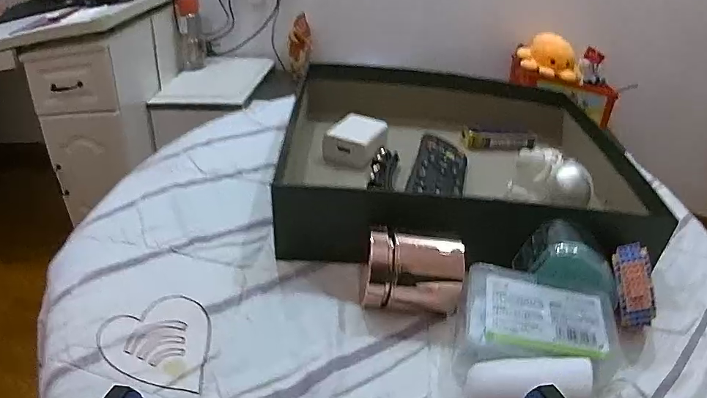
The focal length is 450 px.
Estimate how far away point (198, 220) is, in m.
0.307
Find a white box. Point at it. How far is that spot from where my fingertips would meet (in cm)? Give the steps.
Where the fingertips would meet: at (329, 377), depth ≈ 13.1 cm
White box: at (354, 138), depth ≈ 36.2 cm
Forward = object depth - fingertip depth = 36.2 - 13.1 = 23.1 cm
Right of the fingertips ≈ 2.0 cm
Down from the fingertips ≈ -13.4 cm
Total distance = sqrt(forward^2 + right^2 + down^2) = sqrt(23.1^2 + 2.0^2 + (-13.4)^2) = 26.8 cm
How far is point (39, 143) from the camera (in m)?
1.764
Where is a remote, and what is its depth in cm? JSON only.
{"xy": [440, 165], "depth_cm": 34.5}
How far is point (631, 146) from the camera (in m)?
1.454
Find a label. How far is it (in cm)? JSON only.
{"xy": [538, 317], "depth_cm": 21.4}
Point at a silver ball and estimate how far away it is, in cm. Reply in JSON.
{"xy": [570, 178], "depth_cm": 30.1}
